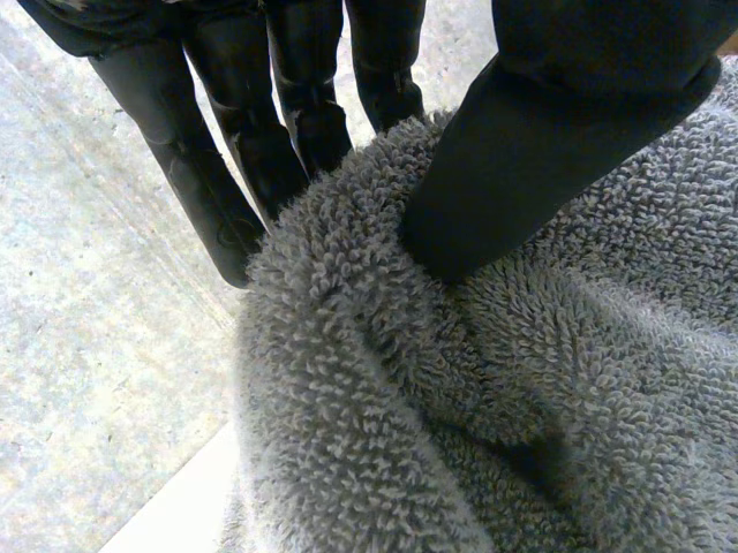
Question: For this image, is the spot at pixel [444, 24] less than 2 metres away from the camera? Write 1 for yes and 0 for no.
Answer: 1

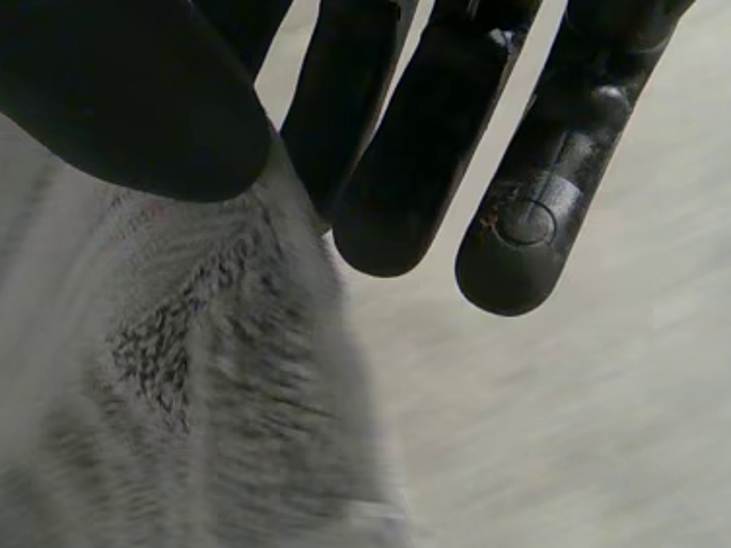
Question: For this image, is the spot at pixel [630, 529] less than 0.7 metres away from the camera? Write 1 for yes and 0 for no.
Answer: 1

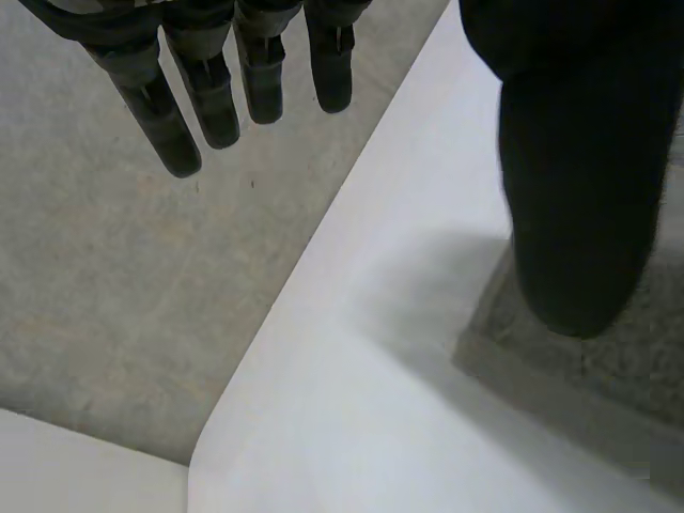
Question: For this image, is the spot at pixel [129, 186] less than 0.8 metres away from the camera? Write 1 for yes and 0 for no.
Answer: 1

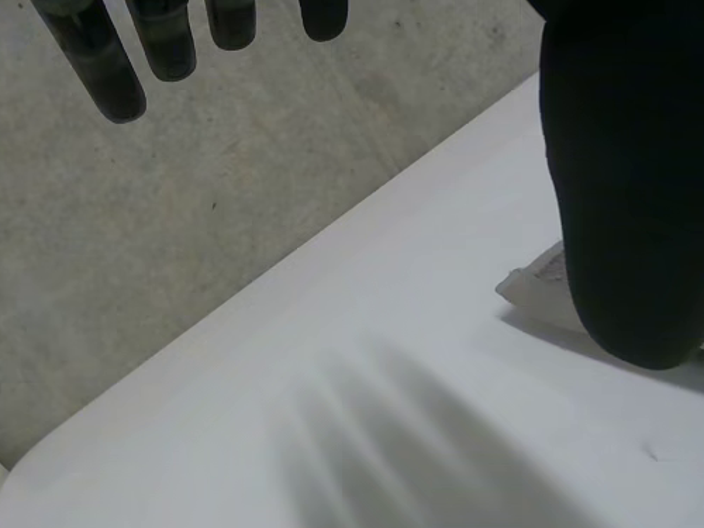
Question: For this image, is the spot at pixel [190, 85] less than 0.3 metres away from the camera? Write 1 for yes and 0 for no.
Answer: 0

